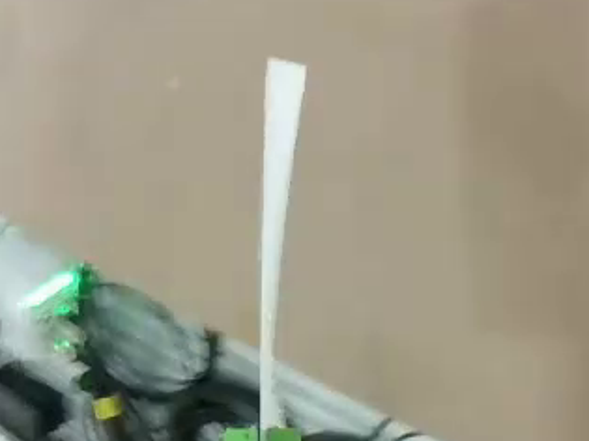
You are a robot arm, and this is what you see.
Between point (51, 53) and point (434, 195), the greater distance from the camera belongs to point (51, 53).
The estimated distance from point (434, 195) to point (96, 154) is 32.5 centimetres.
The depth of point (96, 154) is 61.9 centimetres.
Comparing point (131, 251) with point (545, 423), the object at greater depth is point (131, 251).
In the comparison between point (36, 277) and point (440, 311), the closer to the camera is point (440, 311).
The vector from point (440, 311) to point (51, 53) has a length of 42.6 centimetres.
